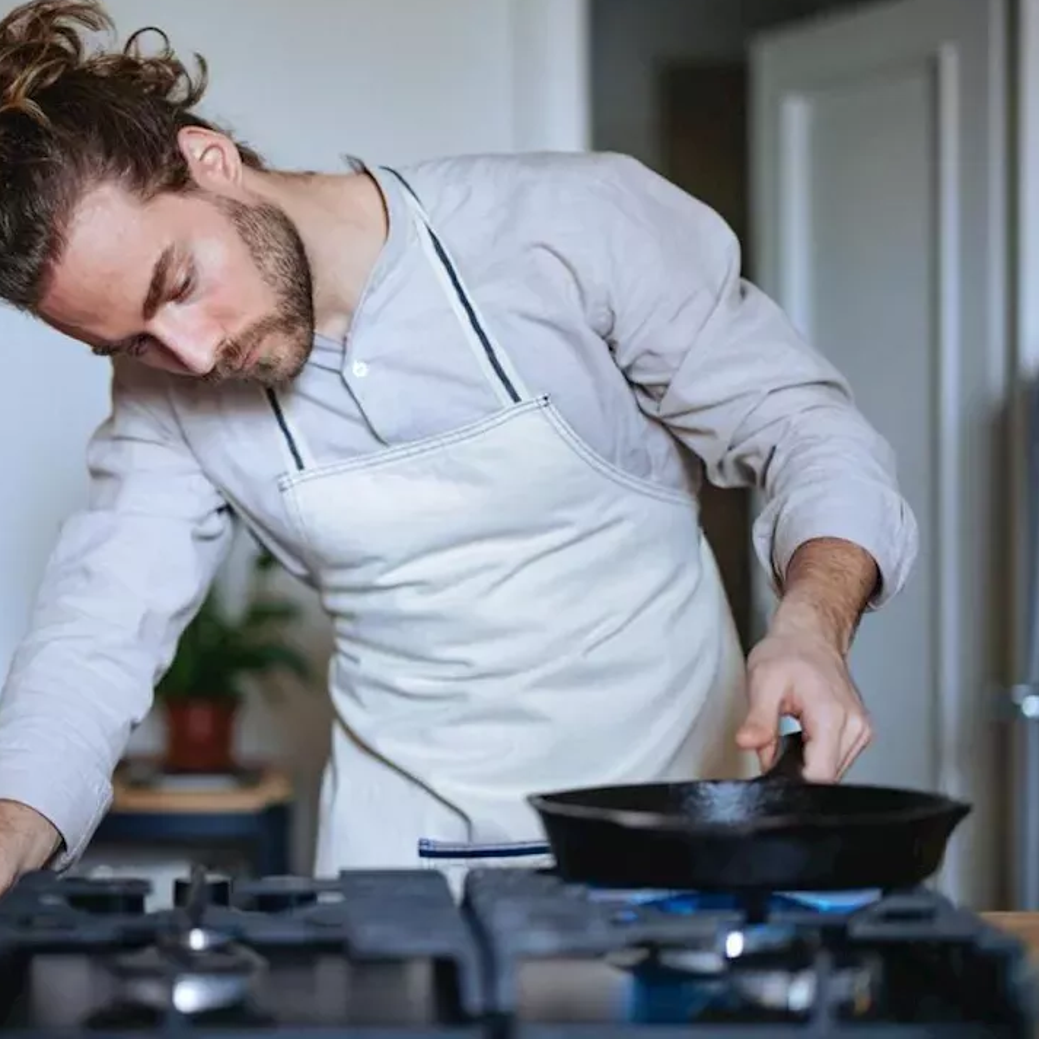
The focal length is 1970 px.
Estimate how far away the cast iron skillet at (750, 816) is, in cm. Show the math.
Edge pixels: (531, 805), (969, 805)
Physical size ~ 21.0 cm
Size in the image = 969 - 531 = 438 px
Distance from the camera = focal length * physical size / size in the image = 1970 * 21.0 / 438 = 94.5 cm
